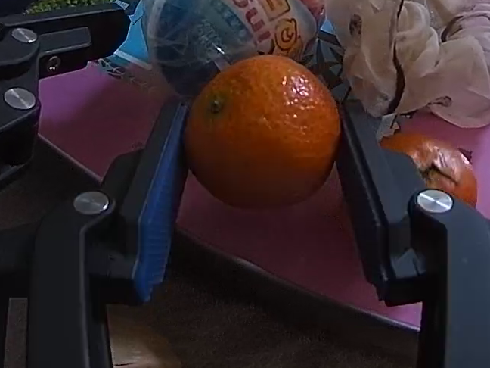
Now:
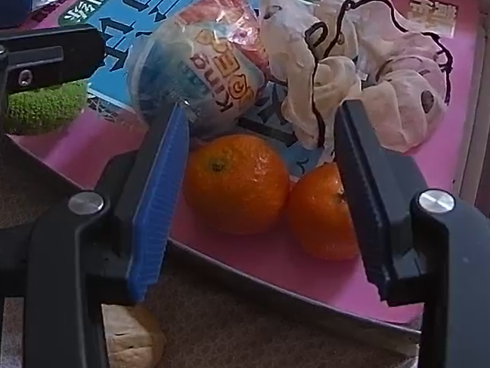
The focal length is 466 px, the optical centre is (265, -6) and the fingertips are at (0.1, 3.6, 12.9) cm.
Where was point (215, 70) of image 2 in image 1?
[260, 10]
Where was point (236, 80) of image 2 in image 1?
[285, 26]
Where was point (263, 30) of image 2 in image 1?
out of view
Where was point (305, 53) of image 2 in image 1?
out of view
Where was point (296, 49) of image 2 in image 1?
out of view
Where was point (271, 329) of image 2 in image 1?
[316, 352]
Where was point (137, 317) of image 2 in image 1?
[146, 341]
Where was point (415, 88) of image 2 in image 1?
out of view
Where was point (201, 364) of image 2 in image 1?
out of view
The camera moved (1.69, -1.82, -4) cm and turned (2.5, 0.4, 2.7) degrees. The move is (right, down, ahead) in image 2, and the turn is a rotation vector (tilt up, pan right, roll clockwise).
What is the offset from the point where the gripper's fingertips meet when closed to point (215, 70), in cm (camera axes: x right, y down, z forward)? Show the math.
Match in image 1: (260, 10)
Lens distortion: small
Without the rotation = (260, 10) rotated by (-2.5, -0.4, -2.7) degrees = (258, 31)
Shift in x = 258 − 215 = 43 px
Pixels from centre = 258 − 265 = -7 px
Depth = (focal length × move right − pixels from centre × move ahead) / shift = (466 × 1.69 − (-7) × (-4)) / 43 = (787.54 − 28) / 43 = 759.54 / 43 = 17.7 cm
Right of the camera = (x − centre x) × depth / focal length = (215 − 265) × 17.7 / 466 = -1.9 cm
Down from the camera = (y − centre y) × depth / focal length = (70 − (-6)) × 17.7 / 466 = 2.9 cm
From the fingertips = (right, down, depth) − fingertips = (-1.9, 2.9, 17.7) − (0.1, 3.6, 12.9) = (-2.0, -0.7, 4.8) cm
Between the fingers? no
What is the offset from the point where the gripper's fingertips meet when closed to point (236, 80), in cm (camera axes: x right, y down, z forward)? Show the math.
Match in image 1: (285, 26)
Lens distortion: small
Without the rotation = (285, 26) rotated by (-2.5, -0.4, -2.7) degrees = (284, 46)
Shift in x = 284 − 236 = 48 px
Pixels from centre = 284 − 265 = 19 px
Depth = (focal length × move right − pixels from centre × move ahead) / shift = (466 × 1.69 − 19 × (-4)) / 48 = (787.54 − (-76)) / 48 = 863.54 / 48 = 18.0 cm
Right of the camera = (x − centre x) × depth / focal length = (236 − 265) × 18.0 / 466 = -1.1 cm
Down from the camera = (y − centre y) × depth / focal length = (80 − (-6)) × 18.0 / 466 = 3.3 cm
From the fingertips = (right, down, depth) − fingertips = (-1.1, 3.3, 18.0) − (0.1, 3.6, 12.9) = (-1.2, -0.3, 5.1) cm
Between the fingers? no
